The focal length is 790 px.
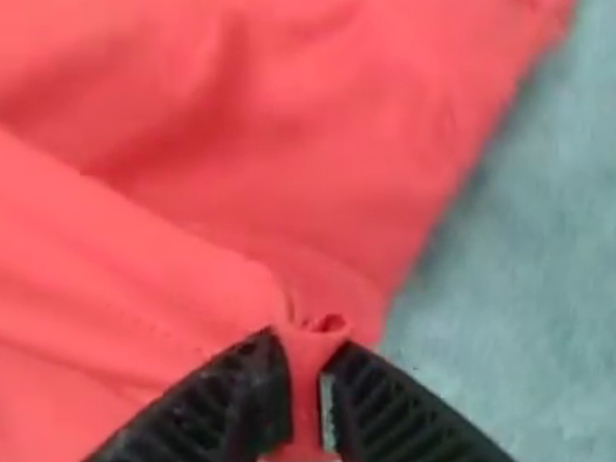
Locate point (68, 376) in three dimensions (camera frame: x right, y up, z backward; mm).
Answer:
(-57, -35, -191)

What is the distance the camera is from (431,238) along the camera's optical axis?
0.21 metres

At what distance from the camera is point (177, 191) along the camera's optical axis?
194 millimetres

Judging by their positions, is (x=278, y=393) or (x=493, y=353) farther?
(x=493, y=353)

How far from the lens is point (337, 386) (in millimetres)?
121

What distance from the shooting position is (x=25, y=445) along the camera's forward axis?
0.624ft

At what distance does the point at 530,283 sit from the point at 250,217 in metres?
0.08

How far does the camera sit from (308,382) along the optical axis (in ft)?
0.43

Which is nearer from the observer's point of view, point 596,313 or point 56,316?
point 56,316

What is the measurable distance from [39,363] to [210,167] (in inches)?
2.44

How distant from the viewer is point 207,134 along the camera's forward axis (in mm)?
192

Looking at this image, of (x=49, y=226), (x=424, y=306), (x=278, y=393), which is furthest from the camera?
(x=424, y=306)

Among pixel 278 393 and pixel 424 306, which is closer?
pixel 278 393

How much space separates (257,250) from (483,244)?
63 mm

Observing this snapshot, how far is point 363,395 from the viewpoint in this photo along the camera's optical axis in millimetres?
119

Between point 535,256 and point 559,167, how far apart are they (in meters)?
0.03

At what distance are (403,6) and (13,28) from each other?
0.09 m

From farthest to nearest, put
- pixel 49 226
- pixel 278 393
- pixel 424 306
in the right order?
1. pixel 424 306
2. pixel 49 226
3. pixel 278 393

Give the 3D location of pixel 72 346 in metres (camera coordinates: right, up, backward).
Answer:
(-0.055, -0.027, -0.185)

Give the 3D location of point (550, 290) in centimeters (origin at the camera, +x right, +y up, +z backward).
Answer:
(6.8, -1.7, -21.8)

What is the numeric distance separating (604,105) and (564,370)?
7.5 cm

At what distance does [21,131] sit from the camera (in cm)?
18.6

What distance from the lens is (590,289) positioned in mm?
219
